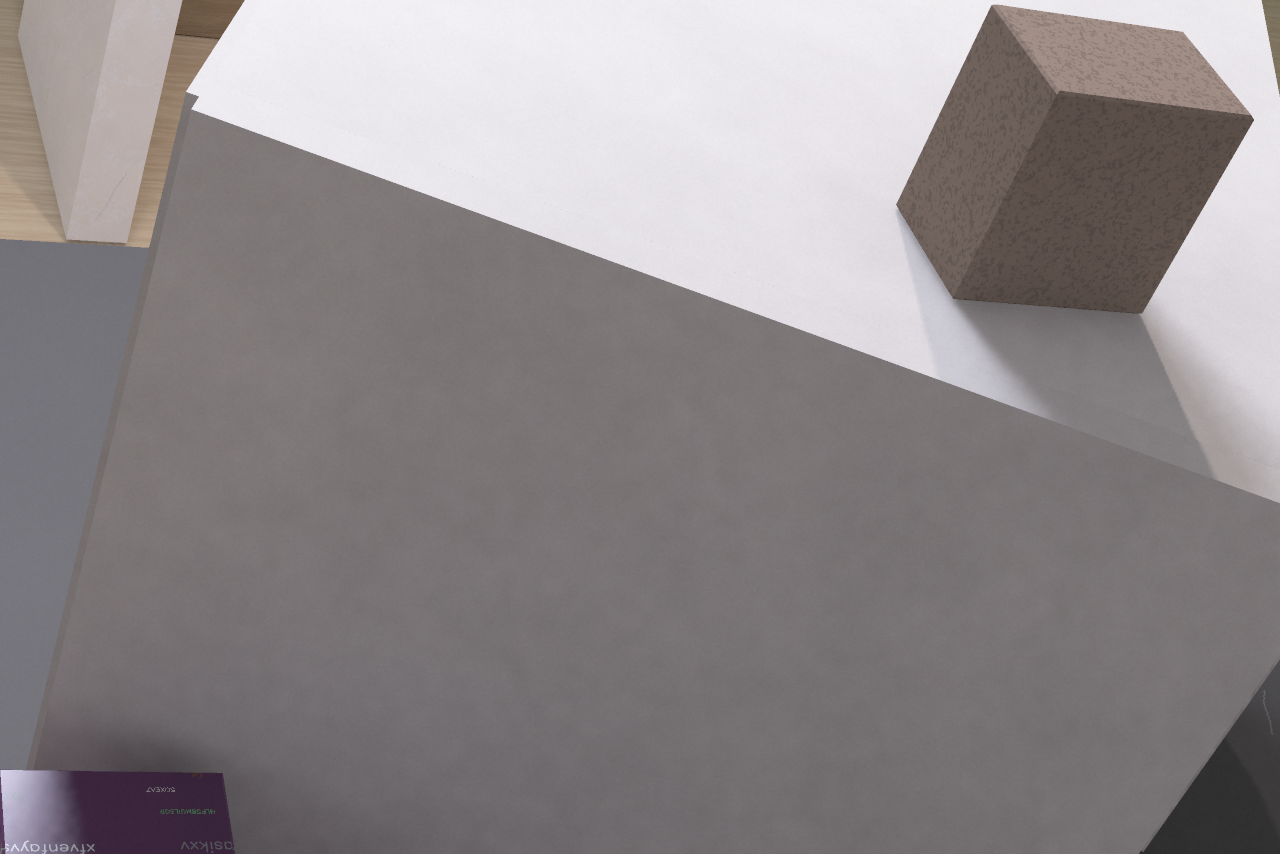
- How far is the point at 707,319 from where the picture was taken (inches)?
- About 22.0 inches from the camera.
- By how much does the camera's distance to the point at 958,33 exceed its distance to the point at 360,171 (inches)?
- Roughly 6.6 inches farther from the camera.
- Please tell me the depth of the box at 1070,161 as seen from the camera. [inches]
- I'd estimate 22.4 inches.
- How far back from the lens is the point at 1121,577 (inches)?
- Maybe 23.1 inches.
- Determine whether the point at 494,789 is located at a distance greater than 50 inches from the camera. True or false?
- false
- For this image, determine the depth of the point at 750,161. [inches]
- 24.1 inches from the camera.
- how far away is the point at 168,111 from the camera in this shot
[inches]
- It's 99.9 inches away.
